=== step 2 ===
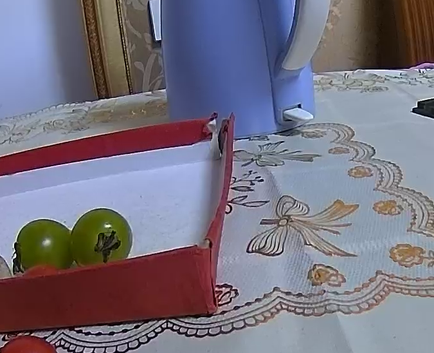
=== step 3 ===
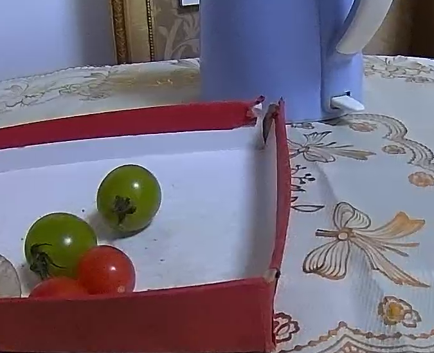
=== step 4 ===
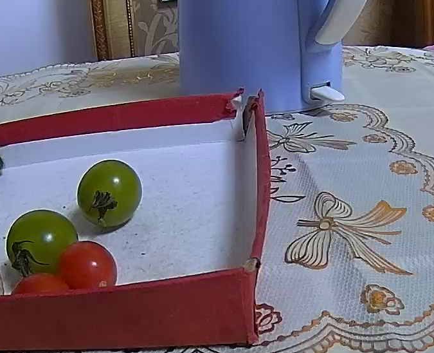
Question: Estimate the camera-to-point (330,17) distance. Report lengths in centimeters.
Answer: 33.8 cm

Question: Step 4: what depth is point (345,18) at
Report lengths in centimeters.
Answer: 33.9 cm

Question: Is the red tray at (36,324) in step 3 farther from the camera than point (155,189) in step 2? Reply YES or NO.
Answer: NO

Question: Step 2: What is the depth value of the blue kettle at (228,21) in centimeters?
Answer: 40.5 cm

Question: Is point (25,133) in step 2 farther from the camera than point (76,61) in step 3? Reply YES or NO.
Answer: NO

